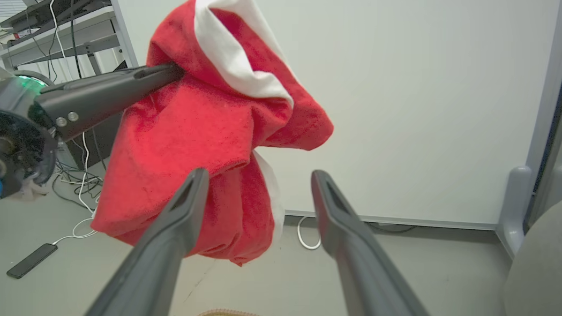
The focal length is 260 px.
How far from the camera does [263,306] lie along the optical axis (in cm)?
63.7

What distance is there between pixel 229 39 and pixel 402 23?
543mm

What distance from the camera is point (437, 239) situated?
0.763m

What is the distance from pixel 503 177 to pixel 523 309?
338 mm

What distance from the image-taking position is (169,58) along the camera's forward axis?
15.1 centimetres

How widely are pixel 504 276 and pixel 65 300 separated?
1.183 metres

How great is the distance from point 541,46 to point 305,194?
59.8 cm

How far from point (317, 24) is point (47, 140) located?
587 mm

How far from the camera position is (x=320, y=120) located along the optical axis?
17.7 cm

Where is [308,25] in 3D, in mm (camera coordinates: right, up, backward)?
(60, 294, -594)

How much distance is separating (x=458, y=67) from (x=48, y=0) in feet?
4.338

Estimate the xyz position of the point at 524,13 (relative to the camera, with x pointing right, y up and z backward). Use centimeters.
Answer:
(44.1, 26.2, -48.5)

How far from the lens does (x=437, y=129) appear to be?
2.020 feet

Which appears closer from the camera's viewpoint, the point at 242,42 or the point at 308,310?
the point at 242,42

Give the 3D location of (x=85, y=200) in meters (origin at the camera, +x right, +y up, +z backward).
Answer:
(-1.002, -0.216, -1.260)

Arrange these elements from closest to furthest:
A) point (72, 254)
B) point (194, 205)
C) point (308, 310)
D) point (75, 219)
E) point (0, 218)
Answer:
point (194, 205)
point (308, 310)
point (72, 254)
point (75, 219)
point (0, 218)

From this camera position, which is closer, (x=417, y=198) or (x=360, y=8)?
(x=360, y=8)

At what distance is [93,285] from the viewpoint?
75.2 cm

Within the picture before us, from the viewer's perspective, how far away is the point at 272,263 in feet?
2.483

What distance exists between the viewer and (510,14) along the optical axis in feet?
1.612

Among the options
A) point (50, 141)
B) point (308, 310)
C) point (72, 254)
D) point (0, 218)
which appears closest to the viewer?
point (50, 141)

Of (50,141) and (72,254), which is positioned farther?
(72,254)

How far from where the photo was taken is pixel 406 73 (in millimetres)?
583
